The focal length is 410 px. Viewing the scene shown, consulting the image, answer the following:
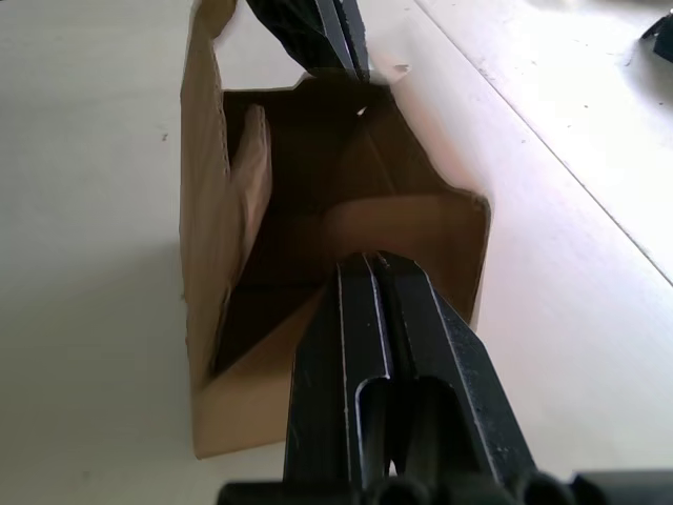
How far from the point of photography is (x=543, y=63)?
31.3cm

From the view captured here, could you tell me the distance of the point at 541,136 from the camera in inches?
10.30

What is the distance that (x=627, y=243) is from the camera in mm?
212

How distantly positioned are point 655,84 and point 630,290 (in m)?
0.219

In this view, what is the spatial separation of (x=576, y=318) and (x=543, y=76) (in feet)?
0.688

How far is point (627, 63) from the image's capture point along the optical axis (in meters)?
0.325

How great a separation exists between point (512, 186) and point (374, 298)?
192mm

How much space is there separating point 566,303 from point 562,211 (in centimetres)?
6.1

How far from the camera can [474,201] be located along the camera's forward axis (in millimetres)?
94

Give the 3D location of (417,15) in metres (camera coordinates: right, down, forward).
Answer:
(0.071, -0.203, 0.338)

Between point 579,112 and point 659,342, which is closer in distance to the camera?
point 659,342

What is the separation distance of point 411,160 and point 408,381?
0.219ft

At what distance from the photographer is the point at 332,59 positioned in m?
0.132

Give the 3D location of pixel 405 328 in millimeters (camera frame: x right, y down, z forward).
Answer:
(11, 12, 65)

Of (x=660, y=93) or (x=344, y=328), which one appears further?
(x=660, y=93)

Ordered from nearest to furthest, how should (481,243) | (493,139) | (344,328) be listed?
(344,328)
(481,243)
(493,139)

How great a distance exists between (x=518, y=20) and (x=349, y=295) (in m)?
0.387

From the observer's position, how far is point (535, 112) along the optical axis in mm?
276

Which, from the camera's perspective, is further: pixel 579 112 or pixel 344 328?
pixel 579 112

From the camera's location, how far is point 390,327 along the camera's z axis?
0.222ft

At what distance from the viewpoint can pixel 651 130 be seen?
0.899 ft

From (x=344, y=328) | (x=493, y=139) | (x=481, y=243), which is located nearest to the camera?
(x=344, y=328)

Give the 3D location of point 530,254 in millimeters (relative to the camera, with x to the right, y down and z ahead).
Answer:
(99, -1, 203)
